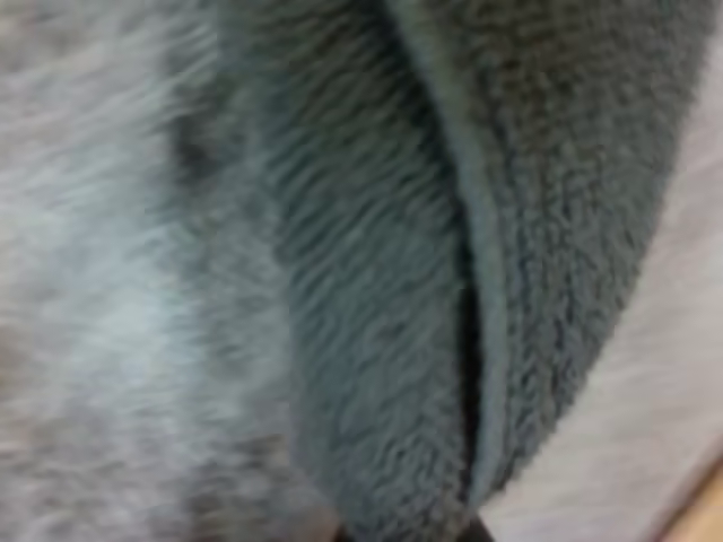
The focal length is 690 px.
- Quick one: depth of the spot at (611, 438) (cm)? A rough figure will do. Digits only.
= 17
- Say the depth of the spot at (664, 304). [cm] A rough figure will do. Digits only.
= 17
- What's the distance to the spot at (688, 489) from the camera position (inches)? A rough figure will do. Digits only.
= 8
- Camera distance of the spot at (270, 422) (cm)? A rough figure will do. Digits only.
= 11
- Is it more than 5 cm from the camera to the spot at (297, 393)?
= yes
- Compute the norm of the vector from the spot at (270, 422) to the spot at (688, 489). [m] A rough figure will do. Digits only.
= 0.14
